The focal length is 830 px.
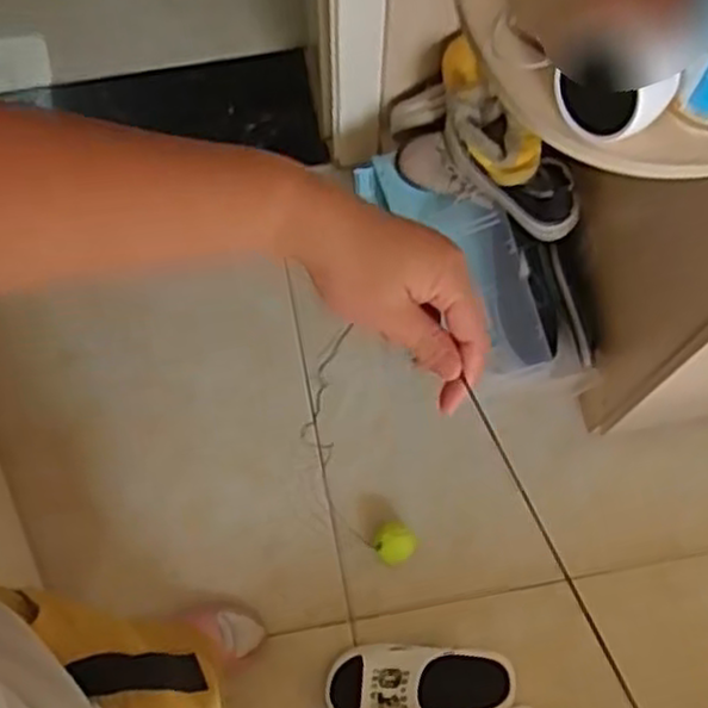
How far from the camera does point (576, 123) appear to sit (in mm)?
788

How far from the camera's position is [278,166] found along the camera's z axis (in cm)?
40.1

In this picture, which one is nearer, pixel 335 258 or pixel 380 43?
pixel 335 258

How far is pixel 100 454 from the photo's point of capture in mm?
1388

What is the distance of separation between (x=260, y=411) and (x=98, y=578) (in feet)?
1.286

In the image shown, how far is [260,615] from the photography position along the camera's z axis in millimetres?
1289

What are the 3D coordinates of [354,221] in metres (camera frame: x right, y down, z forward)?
(0.001, -0.059, 0.406)

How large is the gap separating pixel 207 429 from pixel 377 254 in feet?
3.251

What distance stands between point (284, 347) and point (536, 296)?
39.5cm

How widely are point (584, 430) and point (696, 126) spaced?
0.652m

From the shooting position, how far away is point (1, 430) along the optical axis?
1.435 meters

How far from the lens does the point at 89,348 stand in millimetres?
1393

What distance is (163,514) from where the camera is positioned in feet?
4.448

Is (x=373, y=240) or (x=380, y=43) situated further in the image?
(x=380, y=43)

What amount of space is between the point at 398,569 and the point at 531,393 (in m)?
0.345

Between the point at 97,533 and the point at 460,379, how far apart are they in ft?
3.608

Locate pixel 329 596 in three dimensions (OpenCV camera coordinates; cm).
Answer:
(-3.7, 38.4, 126.4)

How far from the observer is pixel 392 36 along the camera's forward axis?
4.223 ft

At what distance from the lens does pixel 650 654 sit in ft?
4.325

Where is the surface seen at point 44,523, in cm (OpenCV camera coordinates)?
(-52.0, 29.2, 138.5)
